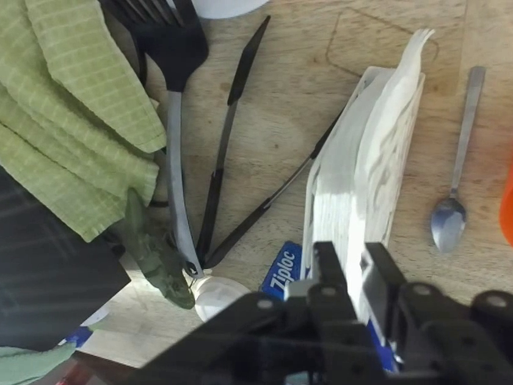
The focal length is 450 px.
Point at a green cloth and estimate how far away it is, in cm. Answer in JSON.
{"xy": [12, 63], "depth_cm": 37.2}
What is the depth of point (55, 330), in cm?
47.5
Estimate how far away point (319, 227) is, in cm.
20.7
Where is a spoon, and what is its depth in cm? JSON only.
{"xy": [449, 214], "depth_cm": 35.6}
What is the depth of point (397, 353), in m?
0.132
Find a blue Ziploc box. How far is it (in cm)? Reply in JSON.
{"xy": [284, 271], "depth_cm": 42.4}
